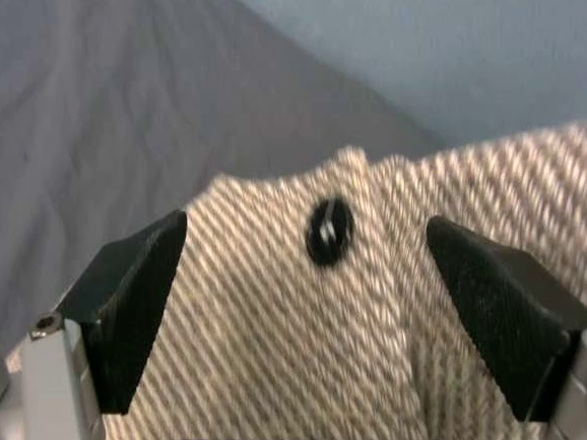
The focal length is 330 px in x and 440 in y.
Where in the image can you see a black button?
(329, 231)

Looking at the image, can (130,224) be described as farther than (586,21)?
No

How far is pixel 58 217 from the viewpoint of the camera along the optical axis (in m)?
0.252

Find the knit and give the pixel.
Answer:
[262, 339]

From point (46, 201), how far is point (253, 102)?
0.664 ft

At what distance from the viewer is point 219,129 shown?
0.326 m

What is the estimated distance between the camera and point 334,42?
42.2cm

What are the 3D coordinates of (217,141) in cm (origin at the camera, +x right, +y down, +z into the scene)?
(-7.4, -5.7, 32.0)

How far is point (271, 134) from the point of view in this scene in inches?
13.64

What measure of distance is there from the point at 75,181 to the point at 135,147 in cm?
5.2

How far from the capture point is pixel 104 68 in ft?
1.009

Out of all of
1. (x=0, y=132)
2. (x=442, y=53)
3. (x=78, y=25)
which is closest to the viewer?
(x=0, y=132)

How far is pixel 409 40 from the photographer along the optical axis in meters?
0.393

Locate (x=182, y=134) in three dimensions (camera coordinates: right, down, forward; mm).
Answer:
(-105, -60, 310)

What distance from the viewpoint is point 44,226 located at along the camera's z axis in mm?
247

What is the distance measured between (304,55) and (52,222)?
12.34 inches

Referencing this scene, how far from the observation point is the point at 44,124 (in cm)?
27.2

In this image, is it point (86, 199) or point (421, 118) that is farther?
point (421, 118)

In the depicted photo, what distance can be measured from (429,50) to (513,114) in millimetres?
118
